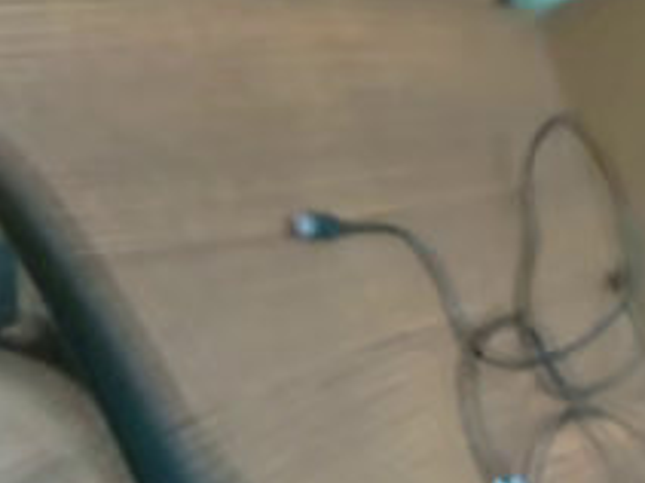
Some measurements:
Prompt: Give me the range from the camera to the spot at (560, 90). Give it in millimetres.
Response: 953 mm

Prompt: How long would a straight line from the spot at (1, 466) to the spot at (490, 96) be? Give it in millimetres.
Response: 543 mm

Prompt: how far is it the spot at (625, 65) to the spot at (560, 90)
Give it in millimetres.
Response: 69 mm

Prompt: Report the depth value at the spot at (197, 359). Give it in millimetres.
Response: 566 mm

Prompt: Could you tell me how far apart the spot at (438, 209) and the spot at (591, 337) really are? Give it in millimetres.
Response: 209 mm

Prompt: From the camera, how far is the spot at (591, 337)? Give it in millimetres.
Response: 861 mm

